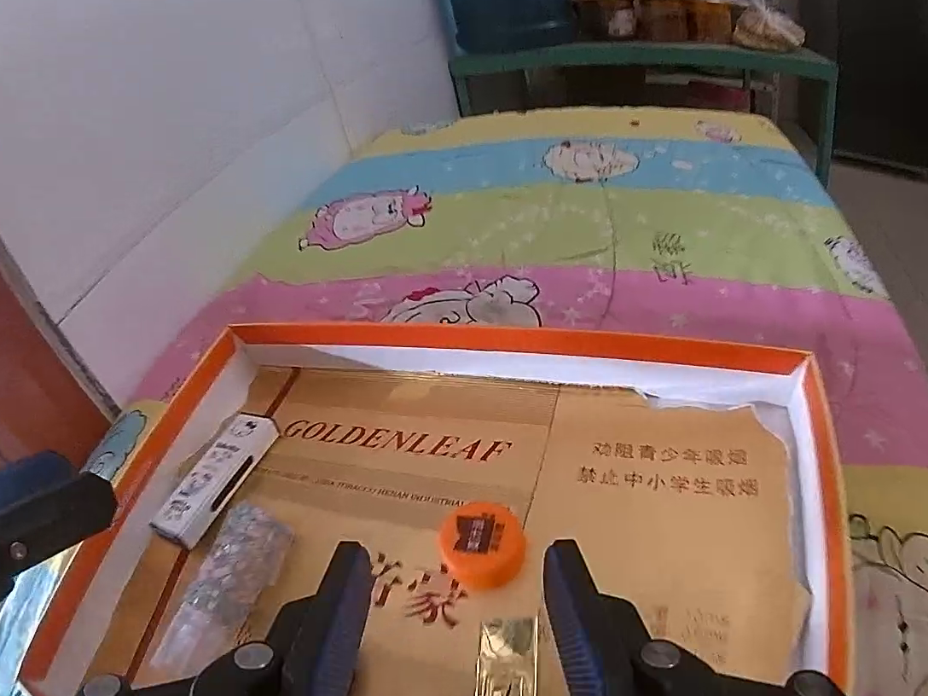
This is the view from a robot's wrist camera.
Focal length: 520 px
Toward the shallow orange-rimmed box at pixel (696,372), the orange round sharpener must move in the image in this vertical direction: up.
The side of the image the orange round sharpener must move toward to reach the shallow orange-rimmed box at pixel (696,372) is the right.
